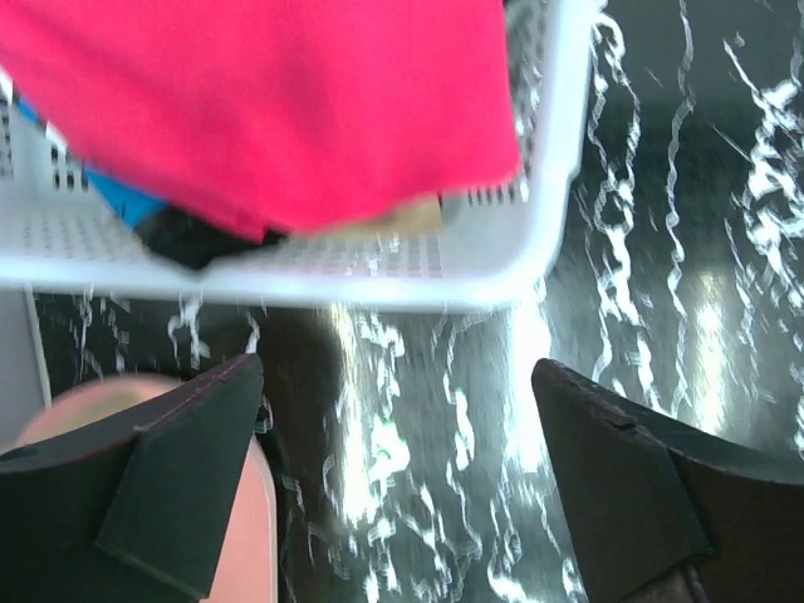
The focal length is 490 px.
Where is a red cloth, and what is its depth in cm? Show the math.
Position in the image: (264, 113)
Edges: (49, 119), (511, 119)
Span in the image = 511 - 49 = 462 px
Physical span: about 19.7 cm
Distance from the camera = focal length * physical span / span in the image = 490 * 19.7 / 462 = 20.9 cm
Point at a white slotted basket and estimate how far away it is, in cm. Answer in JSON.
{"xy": [63, 244], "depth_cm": 24.2}
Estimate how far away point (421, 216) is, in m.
0.294
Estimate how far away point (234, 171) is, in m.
0.212
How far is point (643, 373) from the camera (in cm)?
33.2
